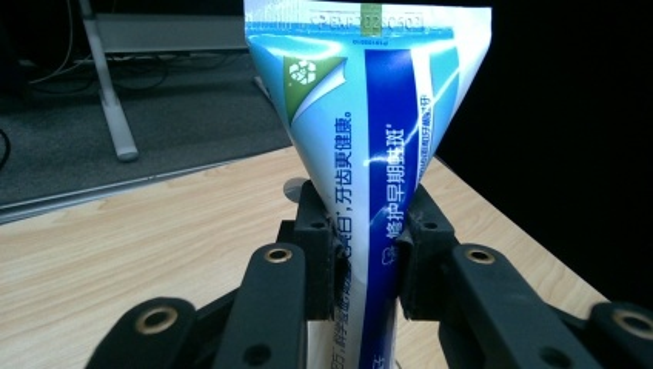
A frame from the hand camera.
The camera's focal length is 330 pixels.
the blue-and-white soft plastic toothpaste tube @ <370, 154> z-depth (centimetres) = 7.8
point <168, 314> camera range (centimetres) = 6.0
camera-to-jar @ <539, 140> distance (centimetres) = Not in the image.
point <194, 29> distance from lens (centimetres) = 139.2
